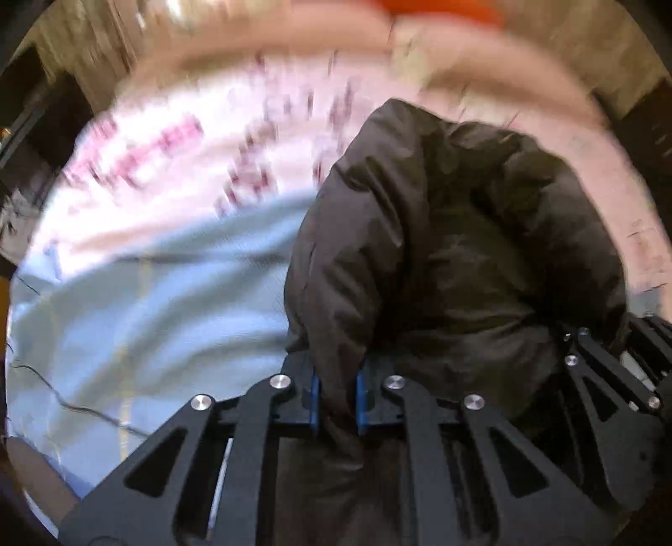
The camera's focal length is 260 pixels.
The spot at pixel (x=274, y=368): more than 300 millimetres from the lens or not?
nope
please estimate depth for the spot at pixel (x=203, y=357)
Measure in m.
approx. 0.164 metres
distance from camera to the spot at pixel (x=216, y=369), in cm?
approx. 16.3 centimetres
